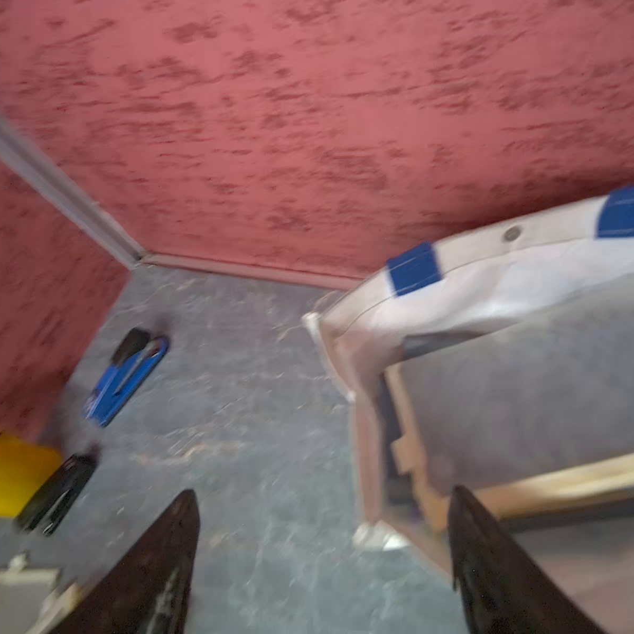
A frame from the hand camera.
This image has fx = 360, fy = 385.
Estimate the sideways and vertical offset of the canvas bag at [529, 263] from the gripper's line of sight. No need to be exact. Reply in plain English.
The in-plane displacement between the gripper axis and the canvas bag at [529, 263] amounts to 15 cm right and 0 cm up.
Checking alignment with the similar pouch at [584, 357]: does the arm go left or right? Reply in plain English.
Aligning the TCP with the similar pouch at [584, 357] requires a shift to the right.
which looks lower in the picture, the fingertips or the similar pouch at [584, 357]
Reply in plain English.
The fingertips are lower in the picture.
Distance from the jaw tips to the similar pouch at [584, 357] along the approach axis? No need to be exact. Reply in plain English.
In the gripper's forward direction, the gap from the tips to the similar pouch at [584, 357] measures 16 cm.
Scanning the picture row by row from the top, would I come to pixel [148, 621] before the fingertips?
No.
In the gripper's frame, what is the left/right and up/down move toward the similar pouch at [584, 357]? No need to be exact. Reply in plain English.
Aligning the claw with the similar pouch at [584, 357] in the tool frame takes 20 cm right and 6 cm down.
